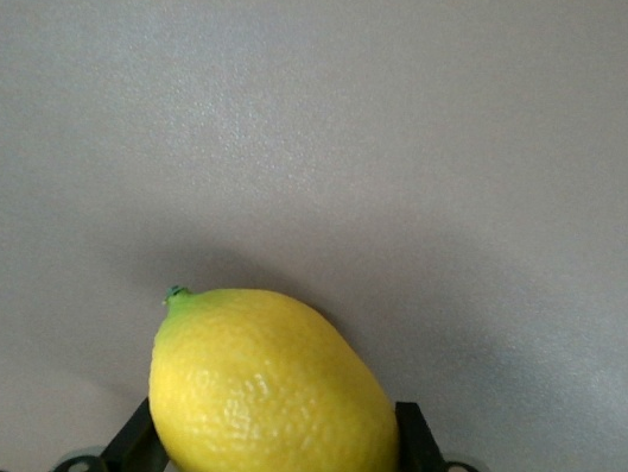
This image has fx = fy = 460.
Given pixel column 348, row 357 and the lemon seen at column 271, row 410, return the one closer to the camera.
lemon seen at column 271, row 410
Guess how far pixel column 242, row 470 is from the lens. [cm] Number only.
11
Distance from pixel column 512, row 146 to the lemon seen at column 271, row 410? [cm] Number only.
13
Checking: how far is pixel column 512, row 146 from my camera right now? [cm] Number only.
17
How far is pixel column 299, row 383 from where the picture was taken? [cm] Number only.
12
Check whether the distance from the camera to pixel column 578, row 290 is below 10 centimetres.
no
